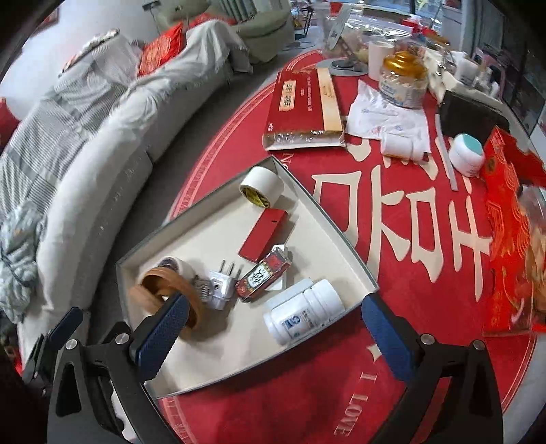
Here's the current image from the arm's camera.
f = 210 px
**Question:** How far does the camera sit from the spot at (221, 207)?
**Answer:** Approximately 285 millimetres.

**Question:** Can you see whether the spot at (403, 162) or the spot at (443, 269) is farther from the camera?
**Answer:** The spot at (403, 162).

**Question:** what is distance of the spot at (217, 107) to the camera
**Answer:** Approximately 1200 millimetres.

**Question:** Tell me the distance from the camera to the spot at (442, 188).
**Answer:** Approximately 226 millimetres.

